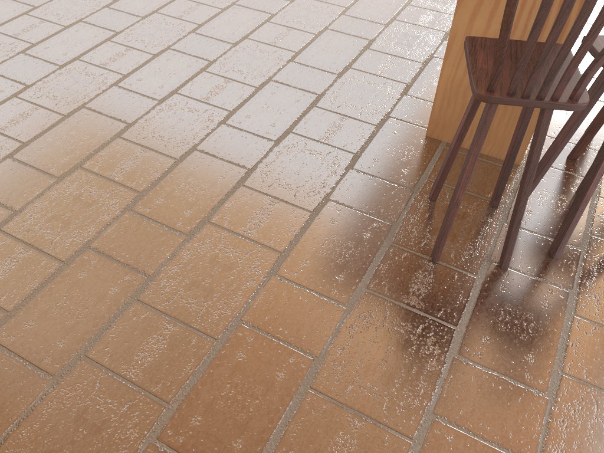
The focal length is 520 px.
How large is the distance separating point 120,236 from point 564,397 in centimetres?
197

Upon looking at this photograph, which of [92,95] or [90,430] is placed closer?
[90,430]

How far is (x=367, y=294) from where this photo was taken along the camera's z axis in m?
2.23

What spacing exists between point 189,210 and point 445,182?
132 cm

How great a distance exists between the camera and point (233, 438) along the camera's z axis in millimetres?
1803

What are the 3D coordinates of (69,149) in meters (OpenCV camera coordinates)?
(-1.27, -0.42, 2.86)

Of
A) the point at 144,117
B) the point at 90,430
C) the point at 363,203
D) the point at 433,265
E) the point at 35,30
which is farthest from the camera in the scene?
the point at 35,30

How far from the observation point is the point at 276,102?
3.21 meters

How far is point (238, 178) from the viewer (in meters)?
2.72

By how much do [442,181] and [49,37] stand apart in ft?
9.74

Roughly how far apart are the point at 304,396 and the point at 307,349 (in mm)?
194

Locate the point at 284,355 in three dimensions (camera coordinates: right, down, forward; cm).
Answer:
(-7, 50, 202)

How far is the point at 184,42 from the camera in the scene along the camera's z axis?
12.1 feet

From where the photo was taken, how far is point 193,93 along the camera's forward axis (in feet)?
10.7

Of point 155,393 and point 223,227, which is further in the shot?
point 223,227

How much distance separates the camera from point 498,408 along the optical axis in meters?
1.90

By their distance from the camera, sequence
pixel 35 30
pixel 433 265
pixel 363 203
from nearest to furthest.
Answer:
pixel 433 265 < pixel 363 203 < pixel 35 30

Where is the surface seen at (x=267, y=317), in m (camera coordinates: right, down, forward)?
(-0.14, 0.37, 2.15)

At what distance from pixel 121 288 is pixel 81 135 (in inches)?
45.8

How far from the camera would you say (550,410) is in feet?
6.21

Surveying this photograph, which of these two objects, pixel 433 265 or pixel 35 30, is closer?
pixel 433 265

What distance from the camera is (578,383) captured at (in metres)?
1.97

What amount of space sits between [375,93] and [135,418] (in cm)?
235
